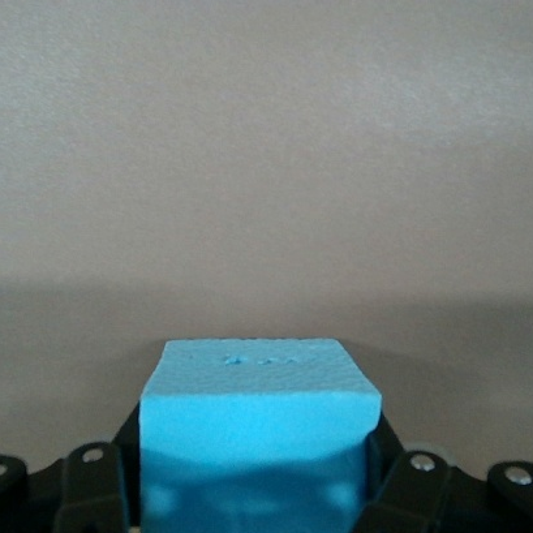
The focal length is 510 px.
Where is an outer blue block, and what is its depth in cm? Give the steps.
Position in the image: (256, 428)
Opposite edges: (141, 440), (364, 440)
Apparent span = 364 - 141 = 223 px
Actual span ≈ 5.2 cm
Distance = focal length * actual span / apparent span = 510 * 5.2 / 223 = 11.9 cm
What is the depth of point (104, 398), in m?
0.179
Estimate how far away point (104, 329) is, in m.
0.178
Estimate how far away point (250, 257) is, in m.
0.180
